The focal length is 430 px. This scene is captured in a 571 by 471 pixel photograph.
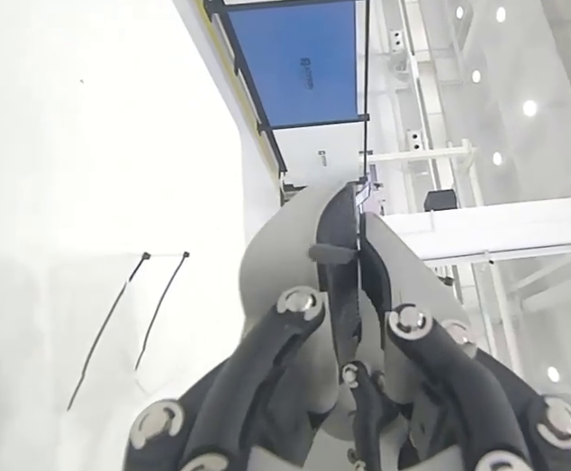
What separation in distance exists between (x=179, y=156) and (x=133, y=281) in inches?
6.91

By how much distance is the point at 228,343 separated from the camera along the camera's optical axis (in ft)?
1.980

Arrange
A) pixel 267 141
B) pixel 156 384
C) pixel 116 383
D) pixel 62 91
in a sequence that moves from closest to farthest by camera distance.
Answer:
pixel 62 91, pixel 116 383, pixel 156 384, pixel 267 141

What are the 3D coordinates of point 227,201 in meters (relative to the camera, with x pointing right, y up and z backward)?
(-0.087, 0.053, -0.657)

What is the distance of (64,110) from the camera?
0.301 m

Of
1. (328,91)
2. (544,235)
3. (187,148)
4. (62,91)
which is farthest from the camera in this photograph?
(328,91)

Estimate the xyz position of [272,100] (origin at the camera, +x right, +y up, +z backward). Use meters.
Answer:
(-0.105, 1.130, -3.442)

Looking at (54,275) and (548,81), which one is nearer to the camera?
(54,275)

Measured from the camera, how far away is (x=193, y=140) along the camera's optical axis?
1.755 feet

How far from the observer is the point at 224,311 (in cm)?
60.3

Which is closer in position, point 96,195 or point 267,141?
point 96,195

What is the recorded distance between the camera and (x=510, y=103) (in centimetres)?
425.8

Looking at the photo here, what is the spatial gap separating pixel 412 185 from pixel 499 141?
4.137 feet

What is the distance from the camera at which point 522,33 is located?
12.743 feet

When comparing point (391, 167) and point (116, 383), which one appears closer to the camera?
point (116, 383)

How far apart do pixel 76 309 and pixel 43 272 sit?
0.127ft

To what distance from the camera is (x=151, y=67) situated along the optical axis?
1.417ft

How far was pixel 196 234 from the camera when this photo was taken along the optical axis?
20.84 inches

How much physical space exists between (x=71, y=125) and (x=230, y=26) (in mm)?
2643

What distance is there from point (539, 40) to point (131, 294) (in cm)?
472.5

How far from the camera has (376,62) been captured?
5.369m

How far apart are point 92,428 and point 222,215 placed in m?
0.364

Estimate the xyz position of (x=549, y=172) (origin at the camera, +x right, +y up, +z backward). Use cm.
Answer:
(266.5, 63.2, -376.4)
